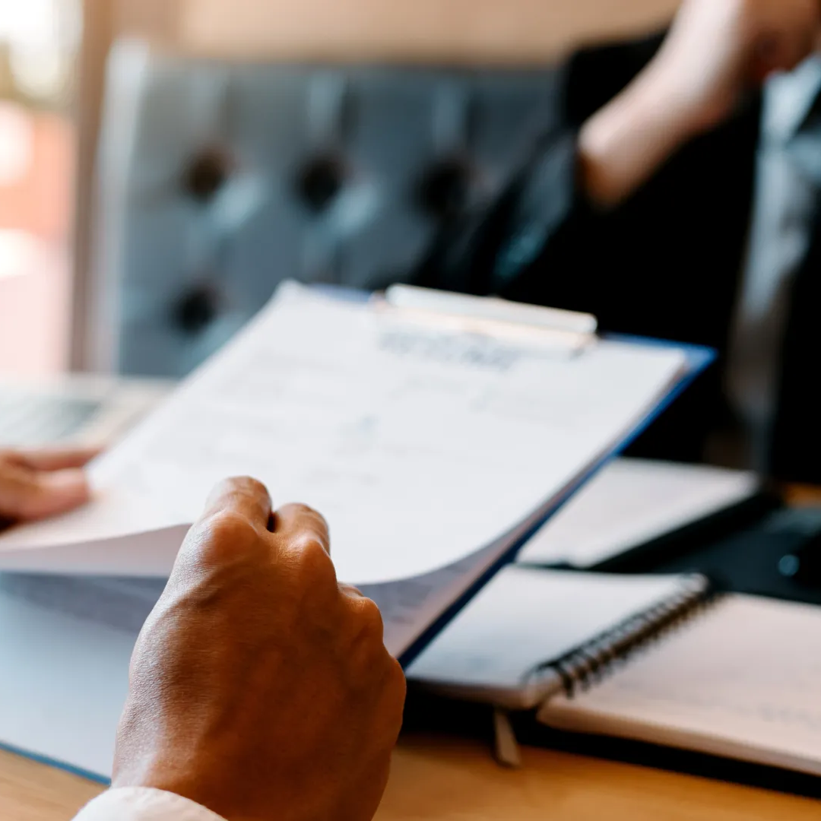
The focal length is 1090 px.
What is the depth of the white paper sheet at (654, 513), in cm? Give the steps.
Endpoints: (521, 564), (743, 470)
Physical span ≈ 17.7 cm
Span in the image = √((743 − 521)² + (564 − 470)²) = 241 px
Distance = focal length × physical span / span in the image = 1090 × 17.7 / 241 = 80.1 cm
